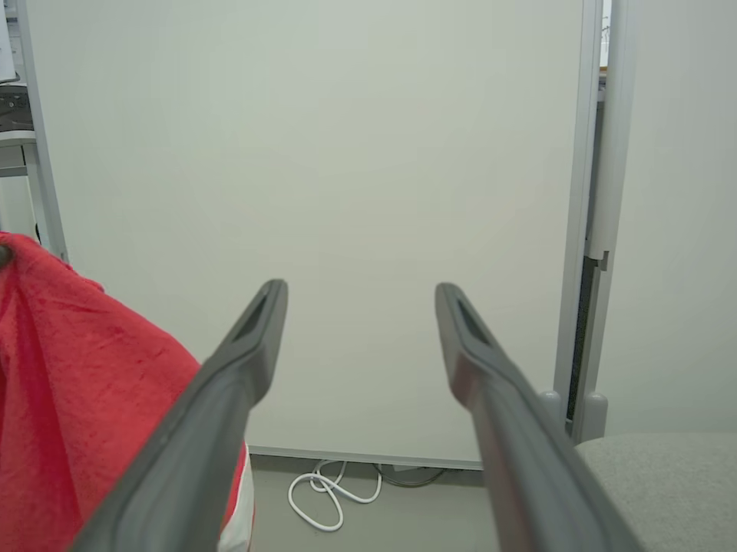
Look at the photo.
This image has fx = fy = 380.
- How far off is point [408, 431] from whoever took this picture, in inches?
- 29.7 inches
- How far off is point [647, 98] from whoever took this picture, in inches?
- 21.7 inches
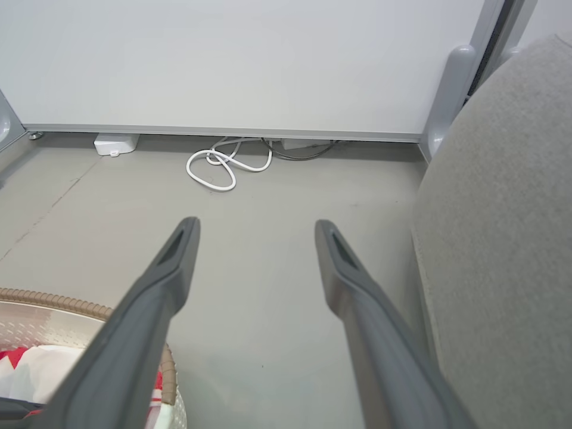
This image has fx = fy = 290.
- How far off is point [410, 111] from whoever took this picture, in inches?
- 22.4 inches
- How far off is point [413, 127] from whoever took this picture, in inches?
- 23.3 inches
